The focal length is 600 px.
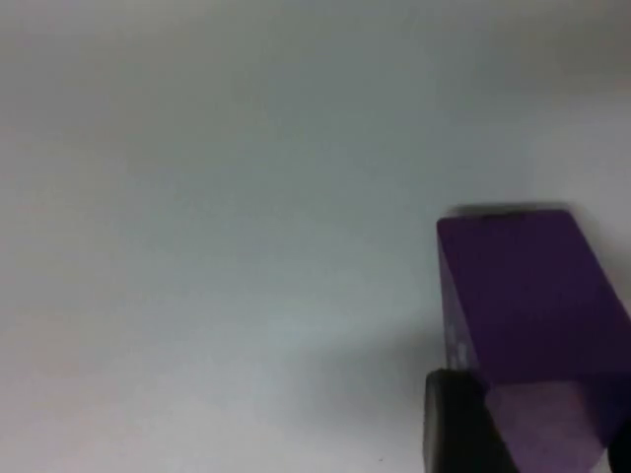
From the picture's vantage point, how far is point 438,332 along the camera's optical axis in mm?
144

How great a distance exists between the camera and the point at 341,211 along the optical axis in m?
0.143

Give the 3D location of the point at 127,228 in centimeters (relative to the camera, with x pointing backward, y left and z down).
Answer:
(-14.9, 4.6, -0.6)

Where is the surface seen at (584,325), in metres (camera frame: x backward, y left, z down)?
(-0.113, -0.050, 0.013)

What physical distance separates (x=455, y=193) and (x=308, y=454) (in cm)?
7.4

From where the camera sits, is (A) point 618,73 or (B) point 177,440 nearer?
(A) point 618,73

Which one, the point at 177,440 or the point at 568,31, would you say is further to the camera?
the point at 177,440

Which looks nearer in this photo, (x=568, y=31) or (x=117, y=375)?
(x=568, y=31)

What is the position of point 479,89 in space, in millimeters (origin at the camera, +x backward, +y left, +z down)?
(-136, -37, -37)

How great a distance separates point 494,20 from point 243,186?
0.068m

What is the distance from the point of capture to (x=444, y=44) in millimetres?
135

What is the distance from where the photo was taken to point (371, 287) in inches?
5.70

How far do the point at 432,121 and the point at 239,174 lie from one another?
4.7 cm

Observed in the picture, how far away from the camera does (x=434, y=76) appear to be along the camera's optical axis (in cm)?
13.6

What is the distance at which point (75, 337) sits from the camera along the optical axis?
0.155 m

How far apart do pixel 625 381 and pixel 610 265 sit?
0.039 metres

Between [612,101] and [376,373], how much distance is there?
0.082 metres

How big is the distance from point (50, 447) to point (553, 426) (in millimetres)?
123

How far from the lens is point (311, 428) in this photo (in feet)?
0.493

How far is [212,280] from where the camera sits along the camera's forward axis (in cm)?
14.9

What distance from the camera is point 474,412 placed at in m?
0.097
